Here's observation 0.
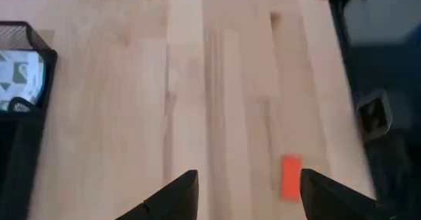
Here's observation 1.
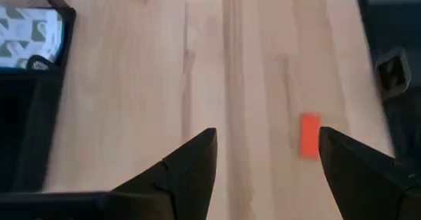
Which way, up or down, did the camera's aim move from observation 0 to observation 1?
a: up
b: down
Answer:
b: down
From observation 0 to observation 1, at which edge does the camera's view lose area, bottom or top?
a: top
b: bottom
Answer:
a: top
